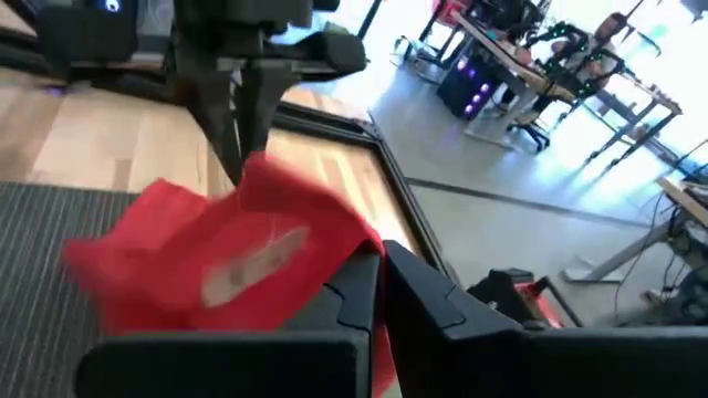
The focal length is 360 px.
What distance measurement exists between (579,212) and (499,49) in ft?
5.453

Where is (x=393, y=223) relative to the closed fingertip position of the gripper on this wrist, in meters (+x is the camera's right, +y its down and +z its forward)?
(0.059, 0.024, 0.517)

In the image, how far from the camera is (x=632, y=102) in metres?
4.184

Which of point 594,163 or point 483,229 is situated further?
point 594,163

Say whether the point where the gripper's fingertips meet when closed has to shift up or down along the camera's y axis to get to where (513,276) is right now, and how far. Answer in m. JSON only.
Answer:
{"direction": "down", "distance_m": 0.263}

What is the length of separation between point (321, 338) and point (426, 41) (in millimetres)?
4664

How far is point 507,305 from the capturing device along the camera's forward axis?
127.6cm

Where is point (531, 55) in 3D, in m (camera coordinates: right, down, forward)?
(1.681, -1.355, 3.369)

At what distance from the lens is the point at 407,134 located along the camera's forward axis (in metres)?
2.861

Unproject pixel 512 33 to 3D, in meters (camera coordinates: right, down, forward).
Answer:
(1.600, -1.664, 3.584)

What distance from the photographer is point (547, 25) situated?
11.284 feet

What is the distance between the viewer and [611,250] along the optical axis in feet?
9.801

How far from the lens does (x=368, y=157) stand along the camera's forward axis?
0.746 meters

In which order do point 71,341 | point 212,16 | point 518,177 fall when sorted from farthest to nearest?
1. point 518,177
2. point 71,341
3. point 212,16

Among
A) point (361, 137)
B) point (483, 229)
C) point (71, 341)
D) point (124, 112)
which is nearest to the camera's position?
point (71, 341)

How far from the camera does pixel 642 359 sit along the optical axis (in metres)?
0.035

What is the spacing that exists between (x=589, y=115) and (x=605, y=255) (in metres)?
2.360

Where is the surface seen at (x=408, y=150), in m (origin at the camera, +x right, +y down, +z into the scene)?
(0.410, -0.359, 2.665)

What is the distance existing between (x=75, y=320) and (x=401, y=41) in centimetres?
450.9

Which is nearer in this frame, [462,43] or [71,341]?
[71,341]

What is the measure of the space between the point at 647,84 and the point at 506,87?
1.907 m

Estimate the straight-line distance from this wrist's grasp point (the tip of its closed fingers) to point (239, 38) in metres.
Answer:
0.177

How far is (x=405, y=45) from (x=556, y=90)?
1.764 metres

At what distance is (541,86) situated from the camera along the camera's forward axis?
3046mm

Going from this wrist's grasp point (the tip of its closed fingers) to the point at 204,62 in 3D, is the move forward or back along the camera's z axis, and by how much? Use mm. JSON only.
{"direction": "forward", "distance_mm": 100}

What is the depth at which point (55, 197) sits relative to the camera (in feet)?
1.262

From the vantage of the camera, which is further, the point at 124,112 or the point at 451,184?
the point at 451,184
